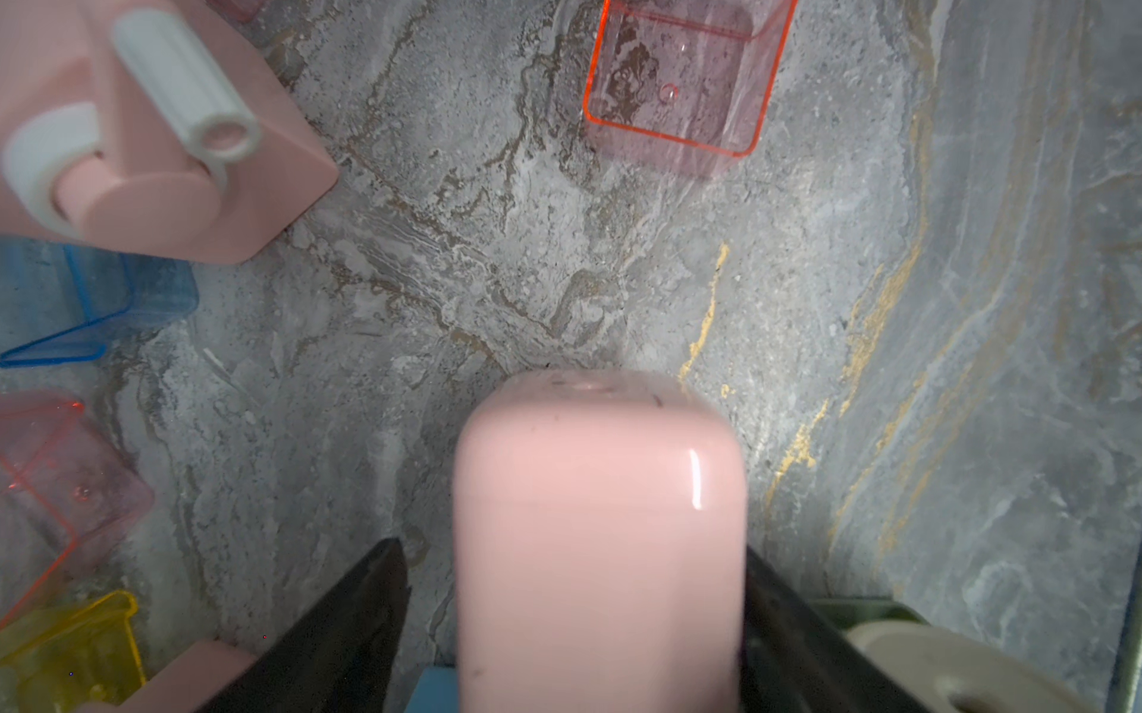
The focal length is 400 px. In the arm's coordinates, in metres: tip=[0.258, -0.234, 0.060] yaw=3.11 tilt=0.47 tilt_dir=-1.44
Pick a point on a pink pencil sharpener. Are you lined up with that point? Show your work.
Pink pencil sharpener: pixel (598, 530)
Going straight down, the gripper lands at: (563, 562)
Gap right in the image ≈ 0.007 m
Gap up in the image ≈ 0.020 m
Image right, in the arm's axes = (cos(yaw), sin(yaw)) = (cos(3.11), sin(3.11)) = (-1.000, 0.032)
Image up, in the arm's axes = (-sin(yaw), cos(yaw)) = (-0.032, -1.000)
Move = gap right * image right + gap up * image up = 0.007 * (-1.000, 0.032) + 0.020 * (-0.032, -1.000) = (-0.008, -0.020) m
New position = tip + move = (0.258, -0.234) + (-0.008, -0.020) = (0.250, -0.254) m
Distance to move = sqrt((-0.008)^2 + (-0.020)^2) = 0.022 m
Lined up (within 0.02 m)? 0.022 >= 0.02, so no
